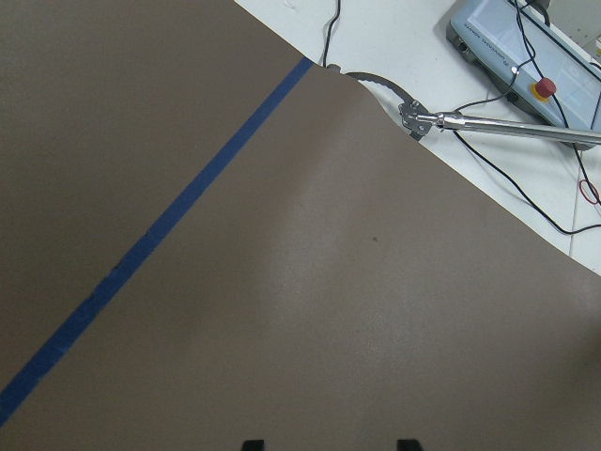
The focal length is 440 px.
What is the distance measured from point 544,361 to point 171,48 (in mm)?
365

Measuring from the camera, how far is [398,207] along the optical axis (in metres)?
0.341

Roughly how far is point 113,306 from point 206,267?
55mm

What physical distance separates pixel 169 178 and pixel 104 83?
0.257 feet

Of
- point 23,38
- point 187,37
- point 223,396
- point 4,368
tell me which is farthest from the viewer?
point 187,37

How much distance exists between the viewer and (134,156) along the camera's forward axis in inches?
10.60

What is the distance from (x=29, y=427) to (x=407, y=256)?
24.8 centimetres

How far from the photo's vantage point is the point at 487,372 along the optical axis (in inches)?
12.13

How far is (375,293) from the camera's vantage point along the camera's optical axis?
298 mm

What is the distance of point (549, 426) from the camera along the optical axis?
31.1 centimetres

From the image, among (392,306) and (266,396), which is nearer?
(266,396)

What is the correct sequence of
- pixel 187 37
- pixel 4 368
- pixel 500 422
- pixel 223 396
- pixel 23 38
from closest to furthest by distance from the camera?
1. pixel 4 368
2. pixel 223 396
3. pixel 23 38
4. pixel 500 422
5. pixel 187 37

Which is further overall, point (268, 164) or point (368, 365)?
point (268, 164)

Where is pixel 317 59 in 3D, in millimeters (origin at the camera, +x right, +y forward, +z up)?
(21, 547, 211)

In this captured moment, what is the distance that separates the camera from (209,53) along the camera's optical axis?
1.081 ft

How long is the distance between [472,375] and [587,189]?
51.2 centimetres

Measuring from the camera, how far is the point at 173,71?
0.309m

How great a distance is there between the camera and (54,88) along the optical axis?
0.876ft

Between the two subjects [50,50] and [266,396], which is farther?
[50,50]

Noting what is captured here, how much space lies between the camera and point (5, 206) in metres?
0.228

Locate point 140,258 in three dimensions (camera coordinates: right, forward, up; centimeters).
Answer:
(-9.0, 24.4, -1.7)

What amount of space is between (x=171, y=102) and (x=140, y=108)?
0.021 meters

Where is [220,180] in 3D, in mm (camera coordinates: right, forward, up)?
(-53, 286, 31)
